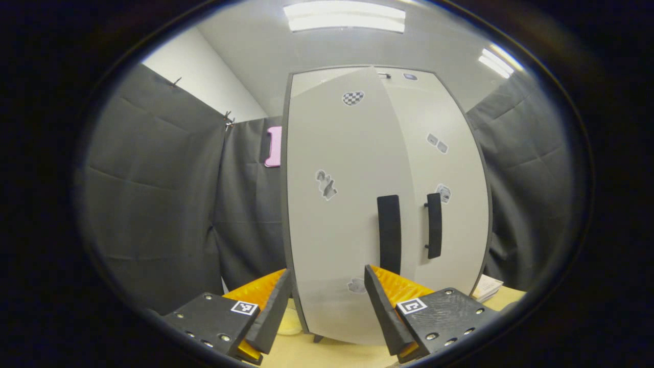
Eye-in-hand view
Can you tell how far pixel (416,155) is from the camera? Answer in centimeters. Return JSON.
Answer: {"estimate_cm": 31.0}
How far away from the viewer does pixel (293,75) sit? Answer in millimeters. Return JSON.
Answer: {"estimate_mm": 439}
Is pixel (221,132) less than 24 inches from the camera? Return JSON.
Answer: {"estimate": false}
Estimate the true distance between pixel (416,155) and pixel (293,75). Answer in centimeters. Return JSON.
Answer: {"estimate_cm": 49.5}
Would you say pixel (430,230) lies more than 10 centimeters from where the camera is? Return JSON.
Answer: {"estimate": true}
